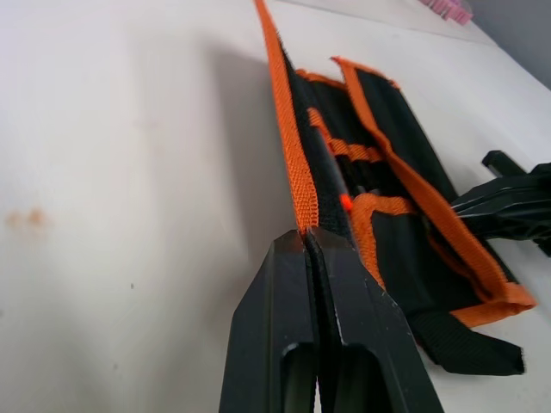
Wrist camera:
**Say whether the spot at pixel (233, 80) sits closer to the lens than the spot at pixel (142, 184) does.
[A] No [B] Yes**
[A] No

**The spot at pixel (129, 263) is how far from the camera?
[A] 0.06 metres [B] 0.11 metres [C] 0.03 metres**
[B] 0.11 metres

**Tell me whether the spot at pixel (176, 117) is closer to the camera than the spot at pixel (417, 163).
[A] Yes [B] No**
[A] Yes

